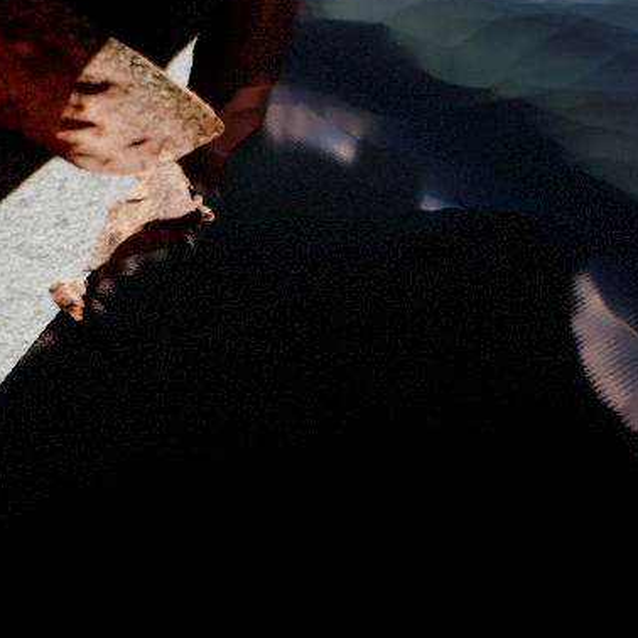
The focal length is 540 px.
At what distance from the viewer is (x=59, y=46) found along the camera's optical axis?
11.6 metres

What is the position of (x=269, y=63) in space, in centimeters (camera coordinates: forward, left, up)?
(1475, 145, 696)

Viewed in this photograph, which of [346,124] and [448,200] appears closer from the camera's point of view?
[448,200]

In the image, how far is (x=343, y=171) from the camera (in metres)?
11.8

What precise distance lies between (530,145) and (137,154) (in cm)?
857

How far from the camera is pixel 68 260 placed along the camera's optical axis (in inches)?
382

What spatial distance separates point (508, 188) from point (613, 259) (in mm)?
2414

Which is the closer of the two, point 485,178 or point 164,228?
point 164,228

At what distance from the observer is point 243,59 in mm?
14878

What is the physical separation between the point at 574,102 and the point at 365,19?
6.61m

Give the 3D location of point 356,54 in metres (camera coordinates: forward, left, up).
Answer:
(15.06, -0.92, 7.18)

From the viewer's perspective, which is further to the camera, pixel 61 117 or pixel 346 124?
pixel 346 124

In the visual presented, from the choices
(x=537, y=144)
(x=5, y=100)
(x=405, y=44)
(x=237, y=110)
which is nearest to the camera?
(x=5, y=100)

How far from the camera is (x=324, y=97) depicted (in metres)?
13.7

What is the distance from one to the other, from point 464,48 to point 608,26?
4036 millimetres

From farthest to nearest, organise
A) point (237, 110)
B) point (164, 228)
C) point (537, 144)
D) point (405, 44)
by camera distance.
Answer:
point (405, 44), point (237, 110), point (537, 144), point (164, 228)

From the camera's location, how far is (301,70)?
14.5 metres

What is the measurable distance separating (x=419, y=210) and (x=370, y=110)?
3.75 meters

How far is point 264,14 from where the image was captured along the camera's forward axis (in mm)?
16722

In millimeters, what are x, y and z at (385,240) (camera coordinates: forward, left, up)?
(10403, -1171, 1463)

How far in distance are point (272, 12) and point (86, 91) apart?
7794 mm

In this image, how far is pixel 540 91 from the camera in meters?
13.8

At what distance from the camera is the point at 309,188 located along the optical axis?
11388 millimetres
